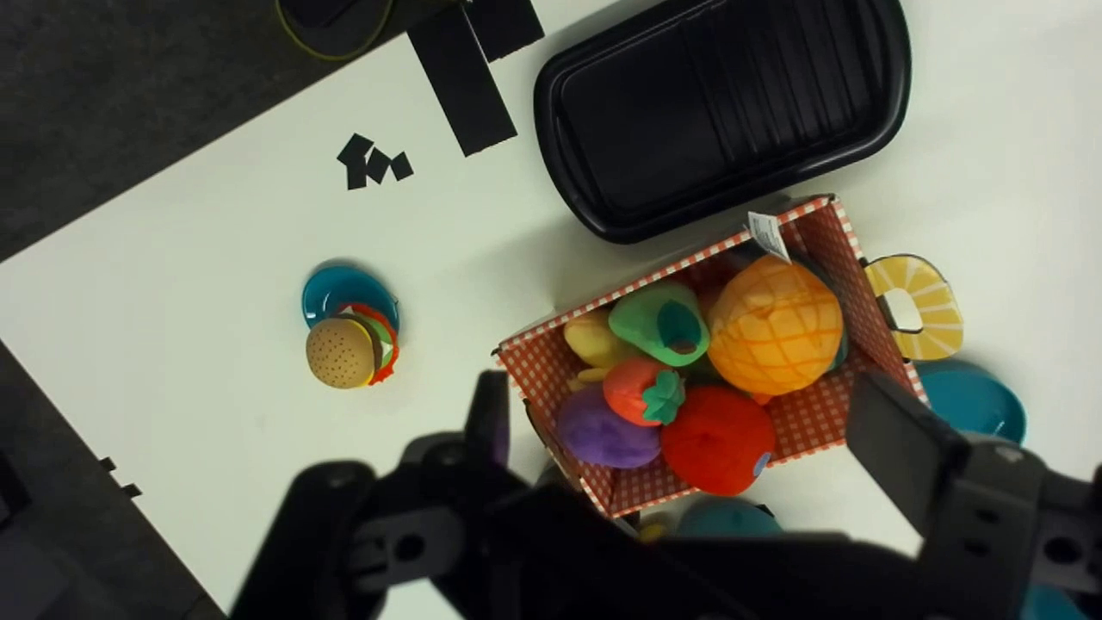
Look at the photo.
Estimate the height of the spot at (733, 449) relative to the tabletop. around 138 mm
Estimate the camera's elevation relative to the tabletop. around 515 mm
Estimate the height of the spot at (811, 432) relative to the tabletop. around 89 mm
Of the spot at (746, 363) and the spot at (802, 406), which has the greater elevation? the spot at (746, 363)
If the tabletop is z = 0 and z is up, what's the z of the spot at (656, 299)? around 105 mm
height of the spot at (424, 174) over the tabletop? around 0 mm
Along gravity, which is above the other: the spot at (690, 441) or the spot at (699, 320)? the spot at (690, 441)
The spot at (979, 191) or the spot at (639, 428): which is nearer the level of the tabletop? the spot at (979, 191)
